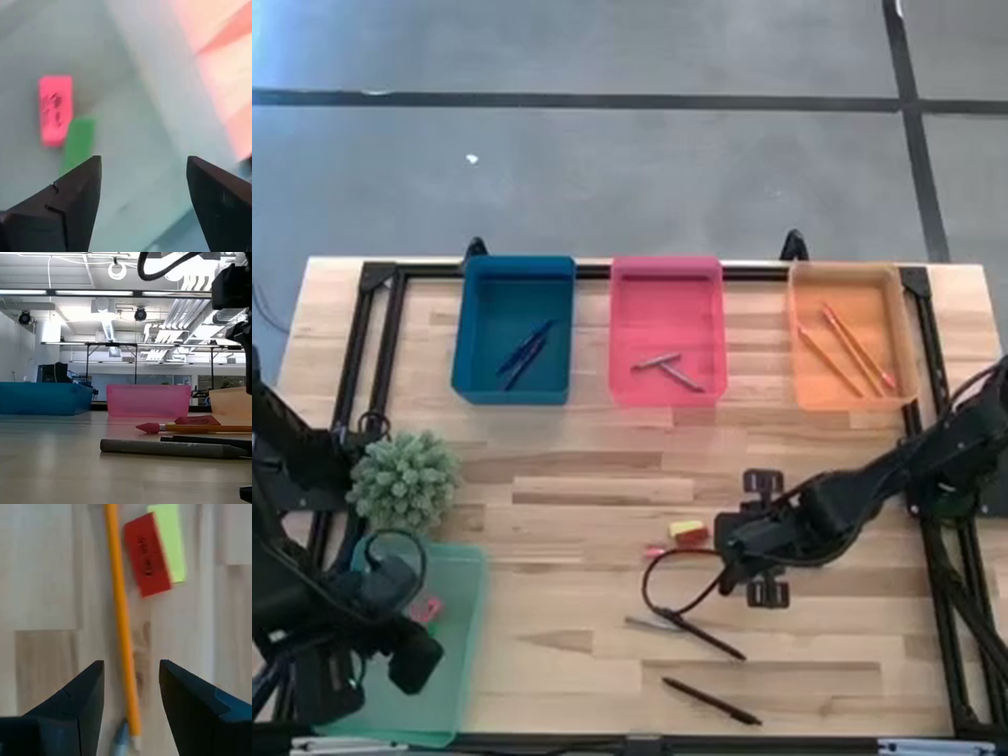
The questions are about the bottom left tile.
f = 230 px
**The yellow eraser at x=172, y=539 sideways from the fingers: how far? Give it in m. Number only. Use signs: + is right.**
+0.027

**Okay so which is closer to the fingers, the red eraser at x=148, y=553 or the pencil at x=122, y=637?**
pencil

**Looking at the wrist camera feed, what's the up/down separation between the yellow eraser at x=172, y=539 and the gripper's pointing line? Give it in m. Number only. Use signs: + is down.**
-0.060

